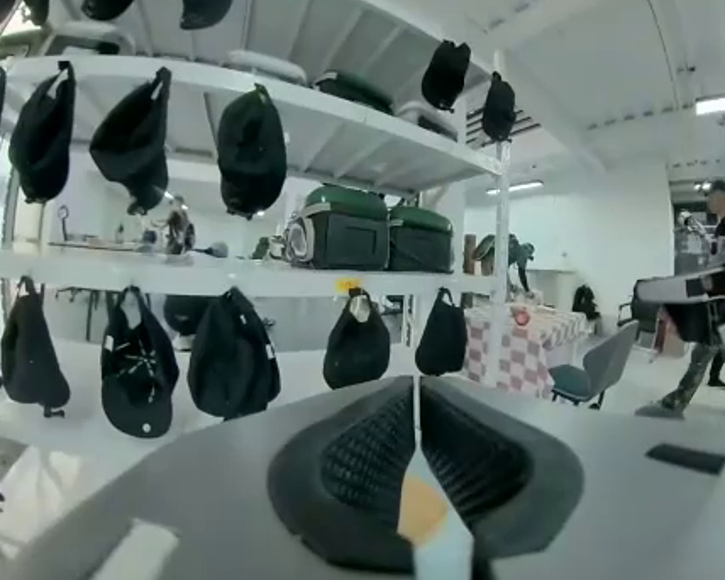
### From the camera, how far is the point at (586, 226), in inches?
120.2 inches

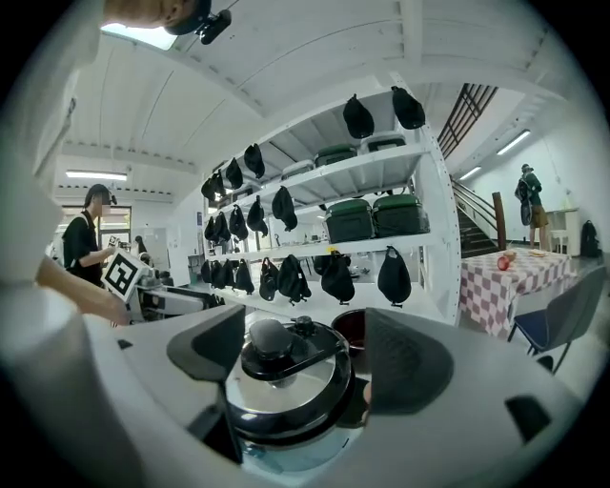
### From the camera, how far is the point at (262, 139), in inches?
37.0 inches

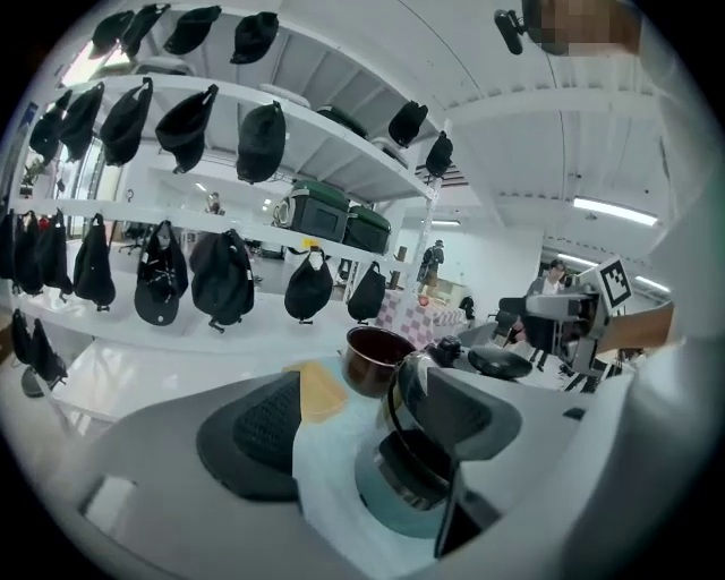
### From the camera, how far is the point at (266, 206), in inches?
156.6 inches

